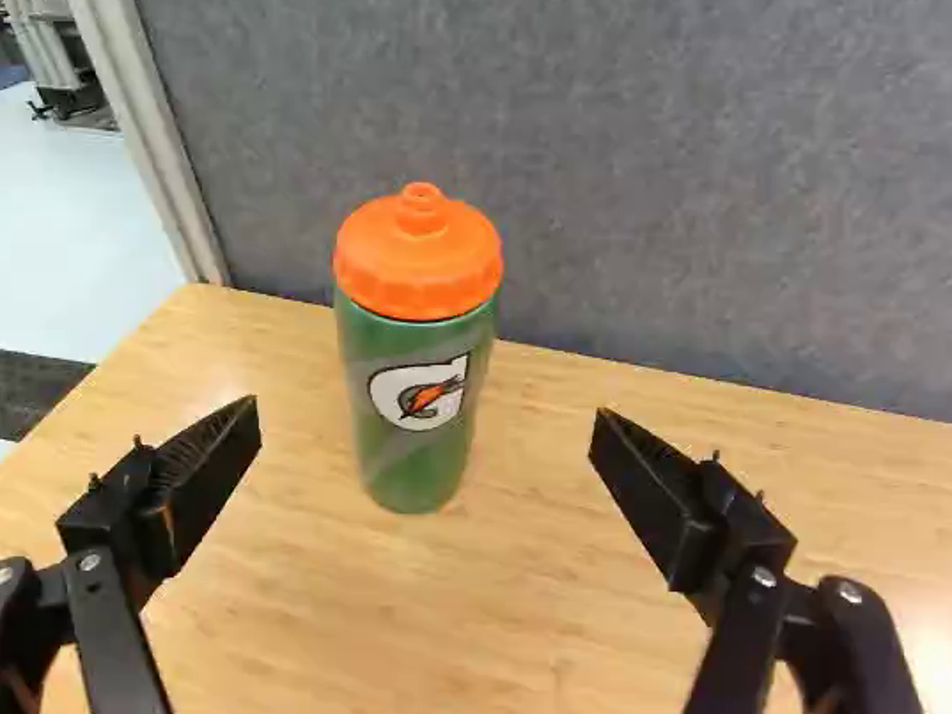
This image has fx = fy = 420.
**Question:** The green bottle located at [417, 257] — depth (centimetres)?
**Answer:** 15.8 cm

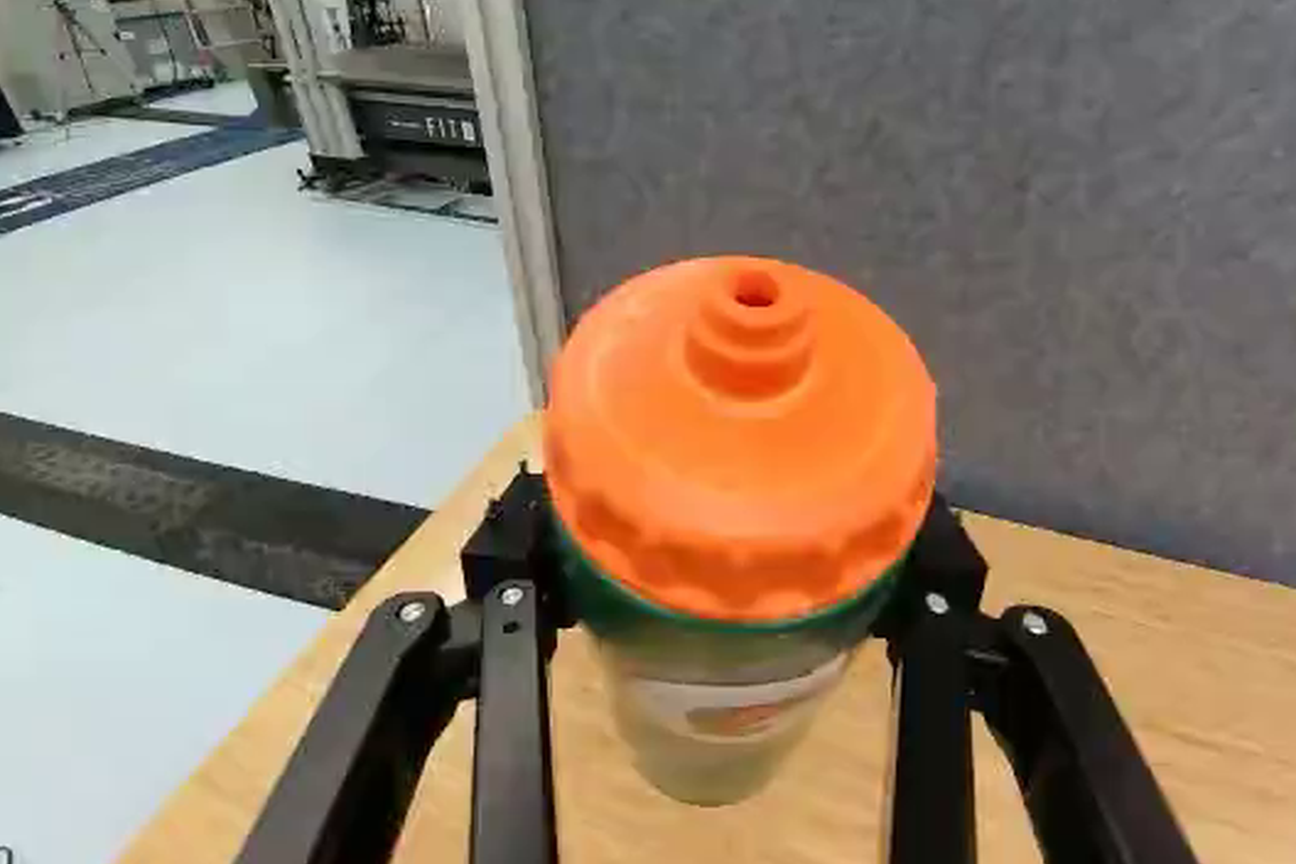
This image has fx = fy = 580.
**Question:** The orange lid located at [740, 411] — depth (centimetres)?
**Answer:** 9.0 cm

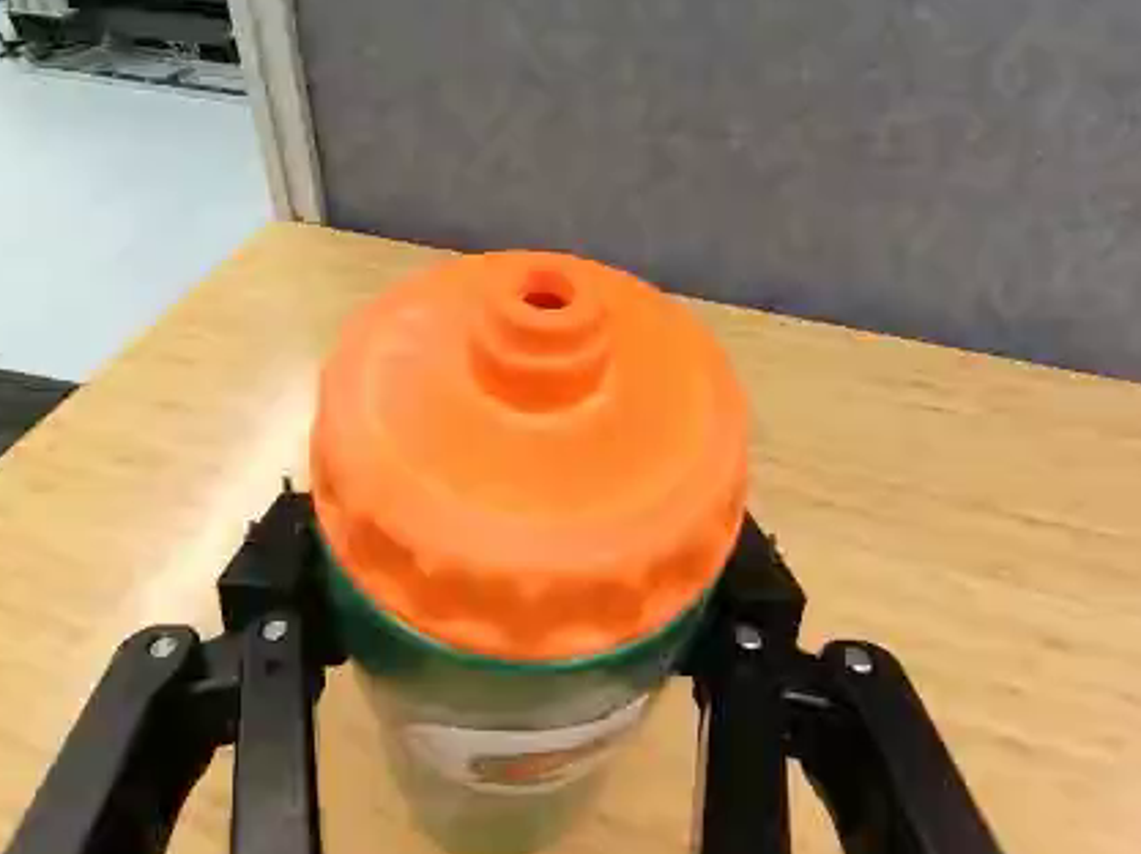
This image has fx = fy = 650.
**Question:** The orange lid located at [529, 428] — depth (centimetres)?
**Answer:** 8.9 cm

